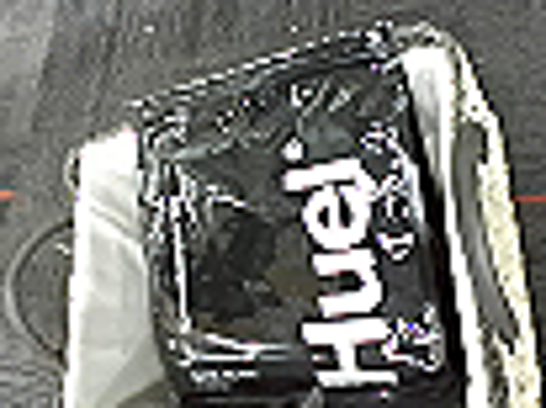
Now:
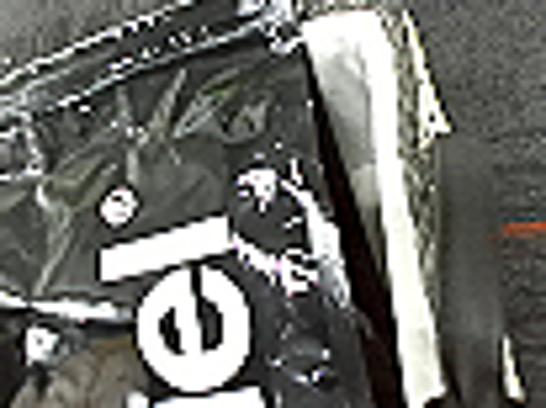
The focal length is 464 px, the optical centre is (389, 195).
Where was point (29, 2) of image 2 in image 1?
out of view
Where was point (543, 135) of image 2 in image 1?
out of view
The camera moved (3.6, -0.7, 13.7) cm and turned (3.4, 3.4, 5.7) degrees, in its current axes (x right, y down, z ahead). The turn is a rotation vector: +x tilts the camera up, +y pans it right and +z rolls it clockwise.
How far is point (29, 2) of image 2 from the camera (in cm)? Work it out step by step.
In image 1: out of view, so can't triangulate
Depth by eye ≈ 58.6 cm
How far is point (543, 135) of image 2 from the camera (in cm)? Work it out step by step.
In image 1: out of view, so can't triangulate
Depth by eye ≈ 31.2 cm
